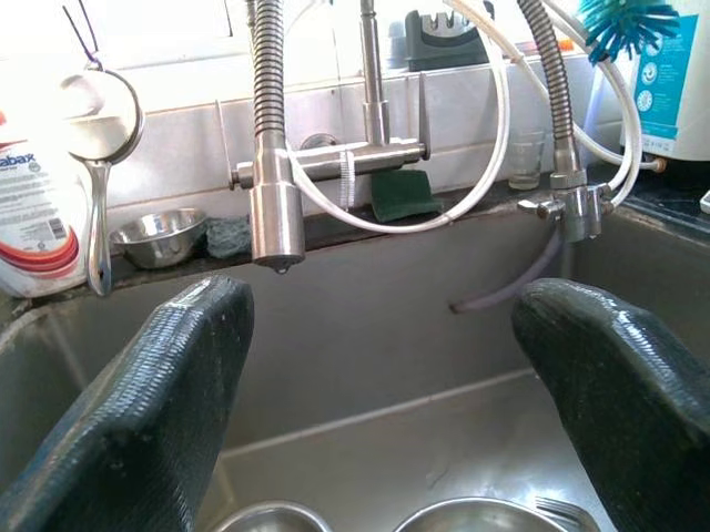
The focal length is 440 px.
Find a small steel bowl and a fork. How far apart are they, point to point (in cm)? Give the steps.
Small steel bowl: pixel (159, 241), depth ≈ 37.0 cm
Fork: pixel (568, 512), depth ≈ 37.3 cm
Offset in the image plane ≈ 41.6 cm
Depth offset = 37.3 - 37.0 = 0.3 cm
Distance = √(offset in the image plane² + depth offset²) = √(41.6² + 0.3²) = 41.6 cm
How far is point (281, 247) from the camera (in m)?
0.184
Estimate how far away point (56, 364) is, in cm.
35.9
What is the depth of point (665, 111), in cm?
40.0
